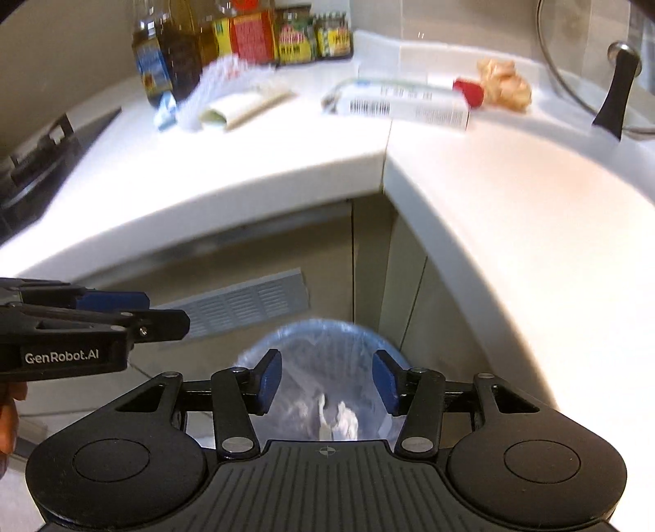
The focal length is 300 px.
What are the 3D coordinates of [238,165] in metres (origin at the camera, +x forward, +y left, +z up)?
(0.225, 0.070, 0.093)

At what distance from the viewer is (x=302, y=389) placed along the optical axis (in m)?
0.464

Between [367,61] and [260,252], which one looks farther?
[367,61]

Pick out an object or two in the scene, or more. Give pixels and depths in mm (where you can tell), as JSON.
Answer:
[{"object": "stove", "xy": [37, 163]}, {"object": "vent grille", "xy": [242, 303], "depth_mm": 348}, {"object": "white barcoded box", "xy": [409, 107], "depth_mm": 244}, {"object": "clear bag", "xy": [315, 339]}]

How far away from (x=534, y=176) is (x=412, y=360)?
0.253 meters

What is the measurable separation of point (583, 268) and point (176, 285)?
35.5 centimetres

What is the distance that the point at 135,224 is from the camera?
204 mm

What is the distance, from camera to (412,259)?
0.950ft

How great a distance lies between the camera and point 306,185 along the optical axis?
0.227 meters

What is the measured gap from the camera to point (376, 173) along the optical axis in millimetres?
234

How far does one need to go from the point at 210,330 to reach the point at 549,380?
365mm

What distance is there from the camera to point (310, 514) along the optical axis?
39 mm

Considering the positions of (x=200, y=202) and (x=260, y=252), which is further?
(x=260, y=252)

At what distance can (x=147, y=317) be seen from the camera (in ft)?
0.475

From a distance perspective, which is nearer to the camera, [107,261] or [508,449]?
[508,449]

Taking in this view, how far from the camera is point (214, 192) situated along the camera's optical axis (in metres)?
0.209

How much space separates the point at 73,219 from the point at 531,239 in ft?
1.228

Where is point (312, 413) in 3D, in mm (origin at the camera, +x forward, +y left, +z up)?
(500, 24, -227)
